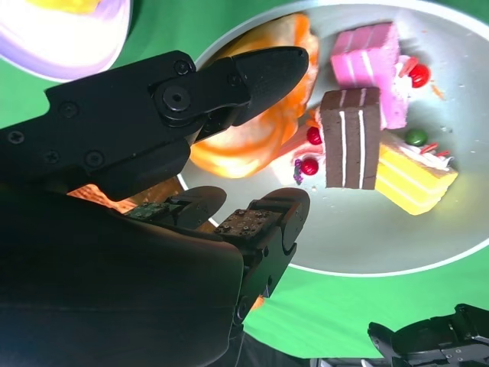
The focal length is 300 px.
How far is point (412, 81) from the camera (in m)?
0.174
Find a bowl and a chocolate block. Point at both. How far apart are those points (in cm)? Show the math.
Bowl: at (357, 235), depth ≈ 24.4 cm
Chocolate block: at (348, 111), depth ≈ 16.9 cm
Offset in the image plane ≈ 9.0 cm
Depth offset = 24.4 − 16.9 = 7.5 cm
Total distance = √(offset in the image plane² + depth offset²) = √(9.0² + 7.5²) = 11.7 cm
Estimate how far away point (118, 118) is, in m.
0.072
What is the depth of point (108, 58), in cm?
24.5
